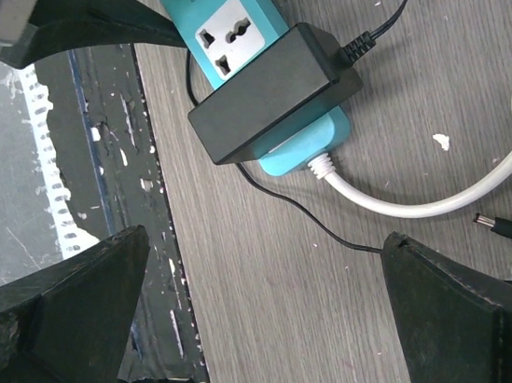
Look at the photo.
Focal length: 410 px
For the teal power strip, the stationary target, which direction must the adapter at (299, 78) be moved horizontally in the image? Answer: Left
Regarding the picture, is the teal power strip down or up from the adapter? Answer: Up
